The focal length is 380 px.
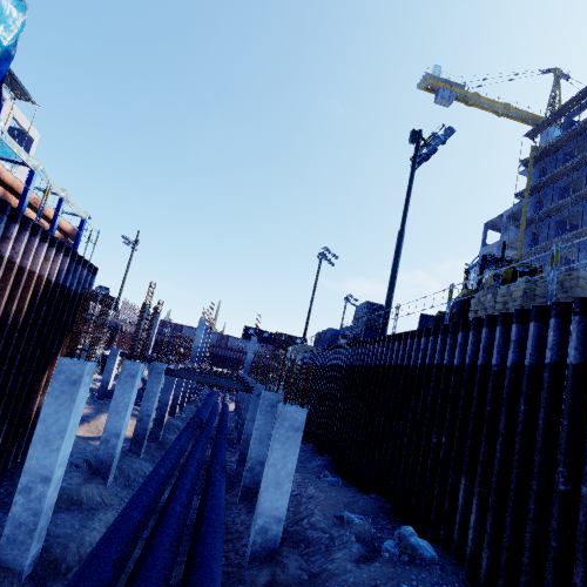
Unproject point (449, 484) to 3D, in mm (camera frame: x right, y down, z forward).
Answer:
(3797, 4688, 8892)

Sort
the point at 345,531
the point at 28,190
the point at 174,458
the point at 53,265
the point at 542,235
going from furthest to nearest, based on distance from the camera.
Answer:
the point at 542,235 > the point at 174,458 > the point at 53,265 > the point at 28,190 > the point at 345,531

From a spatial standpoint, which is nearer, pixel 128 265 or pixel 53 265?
pixel 53 265

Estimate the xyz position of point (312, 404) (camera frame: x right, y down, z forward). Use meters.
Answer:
(1.29, 7.44, 24.38)

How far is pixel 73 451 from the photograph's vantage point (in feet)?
45.9

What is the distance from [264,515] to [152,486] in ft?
10.7

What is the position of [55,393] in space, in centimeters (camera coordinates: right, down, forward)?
(-508, 218, 784)

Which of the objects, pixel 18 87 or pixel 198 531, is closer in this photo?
pixel 198 531

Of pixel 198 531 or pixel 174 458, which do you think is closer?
pixel 198 531

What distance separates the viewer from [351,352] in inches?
759

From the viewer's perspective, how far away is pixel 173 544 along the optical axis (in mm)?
6792

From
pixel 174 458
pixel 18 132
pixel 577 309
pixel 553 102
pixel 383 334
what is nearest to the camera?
pixel 577 309

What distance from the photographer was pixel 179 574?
805cm

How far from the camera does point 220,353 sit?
61.6 m

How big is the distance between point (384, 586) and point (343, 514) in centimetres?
364

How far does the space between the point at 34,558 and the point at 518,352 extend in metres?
11.2

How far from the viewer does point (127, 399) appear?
41.4 ft

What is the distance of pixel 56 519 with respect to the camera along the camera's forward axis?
367 inches

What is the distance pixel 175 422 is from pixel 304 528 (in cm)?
1807

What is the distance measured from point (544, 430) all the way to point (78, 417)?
9.54 meters

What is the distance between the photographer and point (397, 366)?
530 inches

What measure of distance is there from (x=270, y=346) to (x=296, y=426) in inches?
2264

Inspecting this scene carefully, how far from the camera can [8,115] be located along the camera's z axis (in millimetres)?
26581
